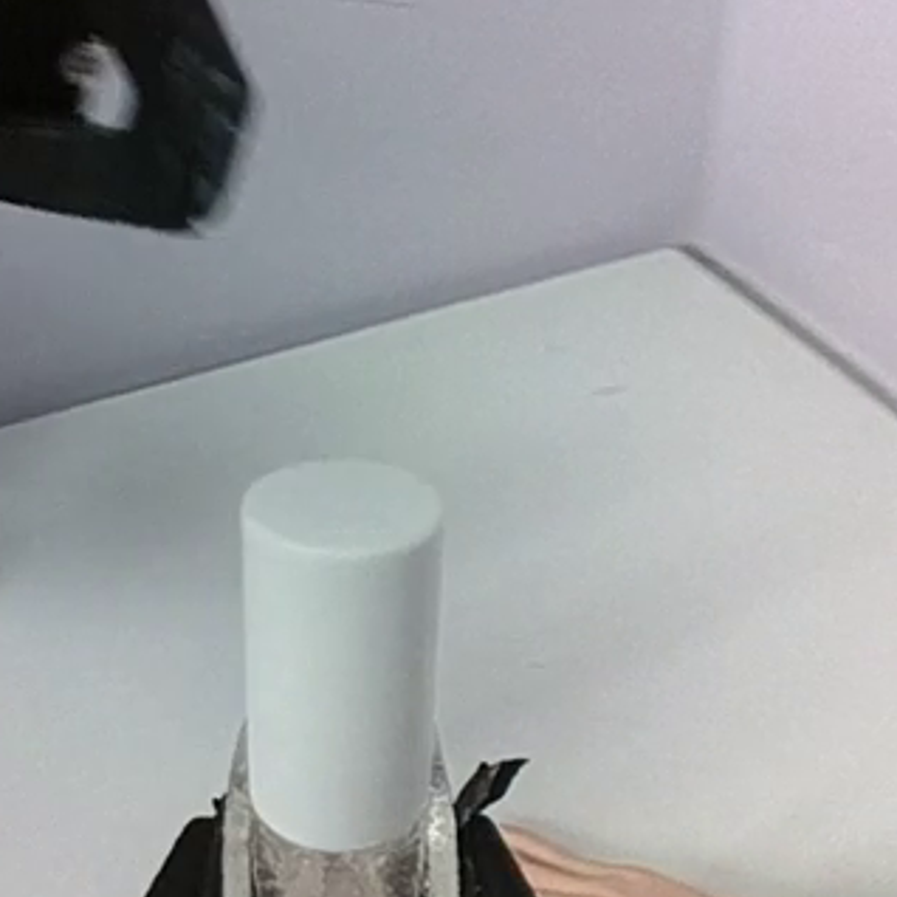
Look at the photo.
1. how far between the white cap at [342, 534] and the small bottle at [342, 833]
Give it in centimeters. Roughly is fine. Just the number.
3
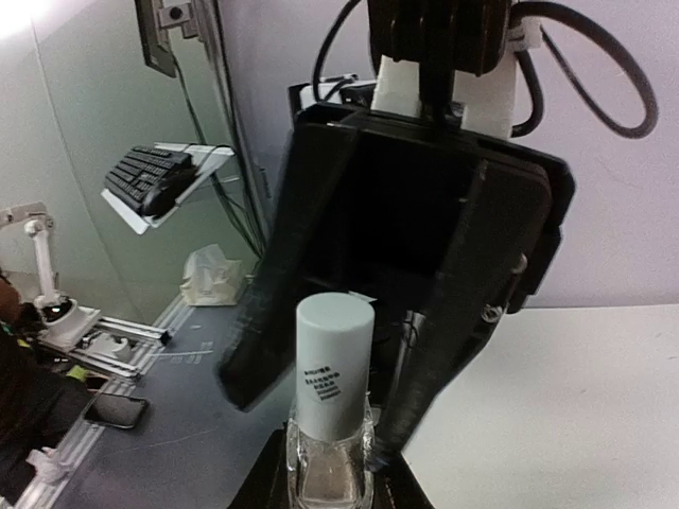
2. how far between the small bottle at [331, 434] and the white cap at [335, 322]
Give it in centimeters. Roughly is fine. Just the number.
3
